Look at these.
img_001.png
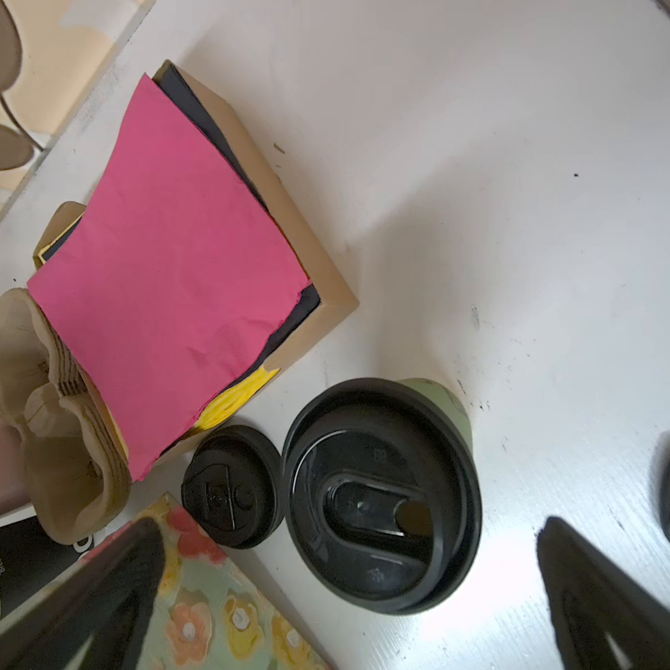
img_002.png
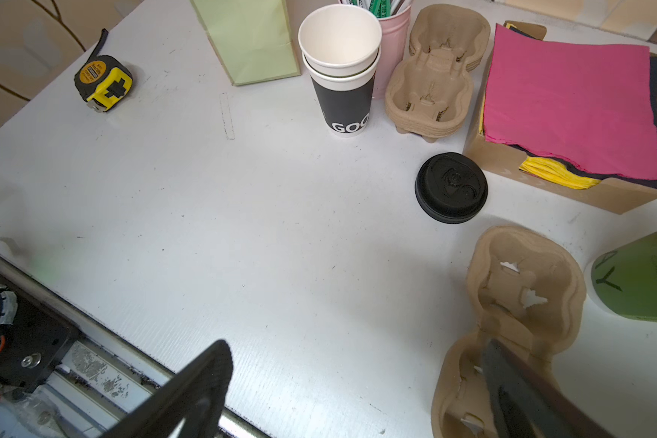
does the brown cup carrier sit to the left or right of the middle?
right
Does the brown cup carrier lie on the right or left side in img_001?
left
